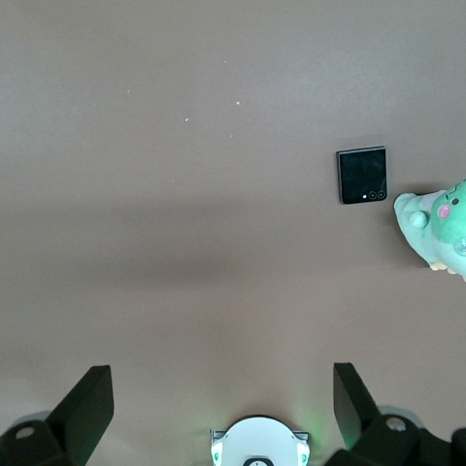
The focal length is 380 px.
Q: Is the black phone more than 12 centimeters wide, edge to edge? Return a boolean.
A: False
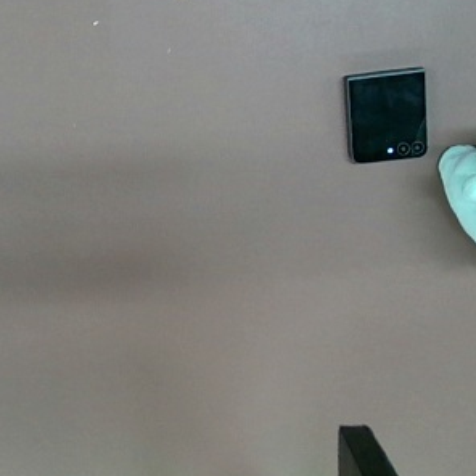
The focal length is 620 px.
Q: Is the phone more than 10 centimeters wide, edge to edge? Return a boolean.
A: False
